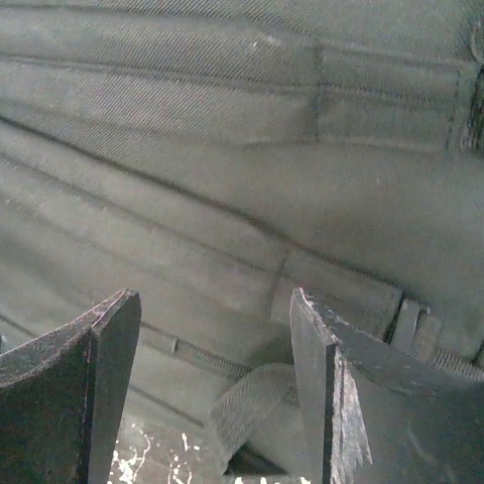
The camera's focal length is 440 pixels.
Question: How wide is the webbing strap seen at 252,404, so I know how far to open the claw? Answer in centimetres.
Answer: 2.3 centimetres.

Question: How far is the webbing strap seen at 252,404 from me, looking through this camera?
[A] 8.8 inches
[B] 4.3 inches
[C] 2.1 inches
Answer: [A]

